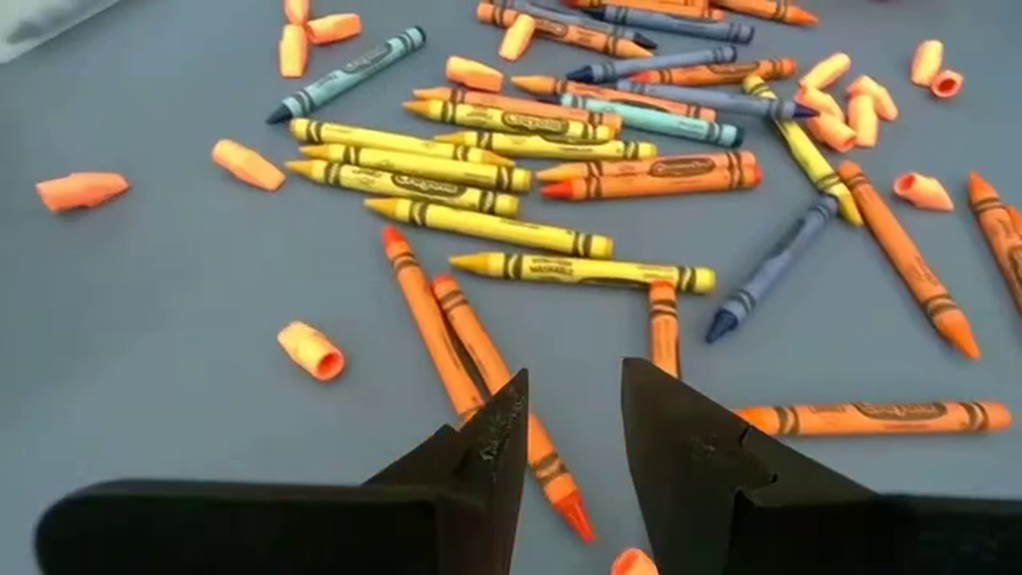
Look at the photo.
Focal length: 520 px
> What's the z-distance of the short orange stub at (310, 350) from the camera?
15 cm
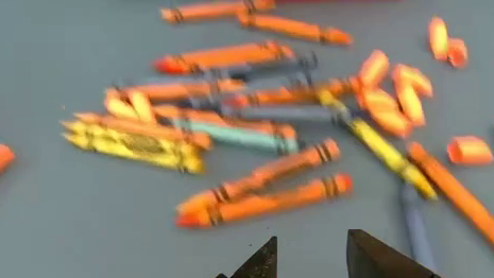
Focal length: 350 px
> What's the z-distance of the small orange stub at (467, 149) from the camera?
18 cm
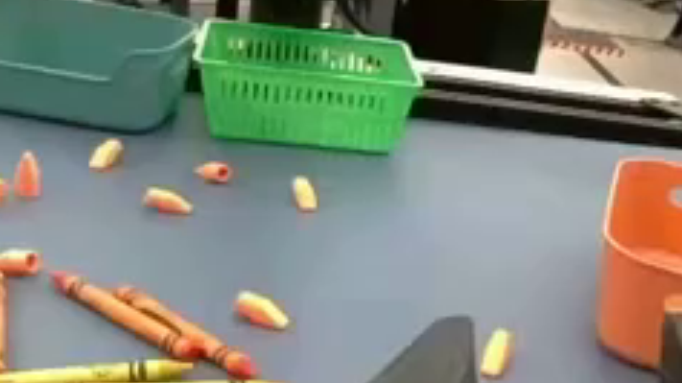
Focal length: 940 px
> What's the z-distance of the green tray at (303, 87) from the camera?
62 cm
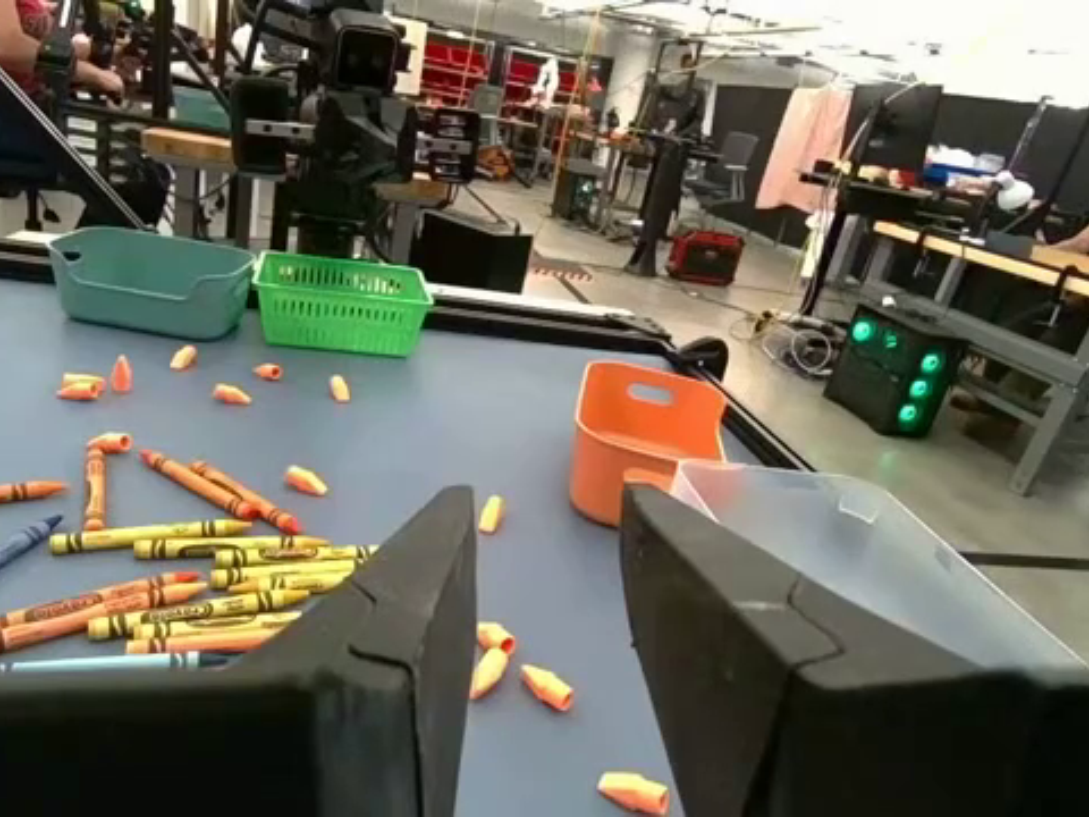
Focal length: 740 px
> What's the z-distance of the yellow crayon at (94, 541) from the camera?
35 cm
